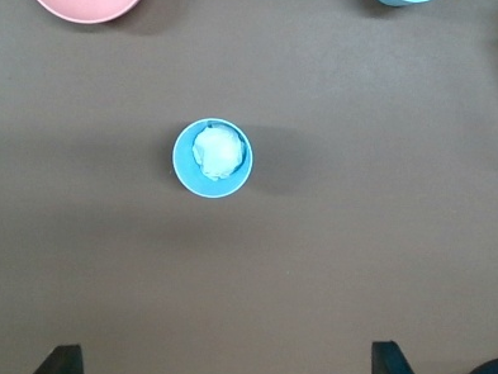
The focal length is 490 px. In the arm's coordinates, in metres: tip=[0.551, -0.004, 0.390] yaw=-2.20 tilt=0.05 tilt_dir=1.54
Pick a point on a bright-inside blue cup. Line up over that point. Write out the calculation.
Bright-inside blue cup: pixel (203, 187)
Where the gripper would land: (263, 173)
Offset right in the image: about -0.063 m
Offset up in the image: about -0.009 m
Image right, in the arm's axes = (cos(yaw), sin(yaw)) = (cos(-2.20), sin(-2.20)) = (-0.589, -0.808)
Image up, in the arm's axes = (-sin(yaw), cos(yaw)) = (0.808, -0.589)
Move = offset right * image right + offset up * image up = -0.063 * (-0.589, -0.808) + (-0.009) * (0.808, -0.589) = (0.030, 0.056) m
Goal = tip + move = (0.551, -0.004) + (0.030, 0.056) = (0.581, 0.052) m
Distance to move = sqrt(0.030^2 + 0.056^2) = 0.064 m
Lined up before the move (within 0.02 m)? 0.064 >= 0.02, so no
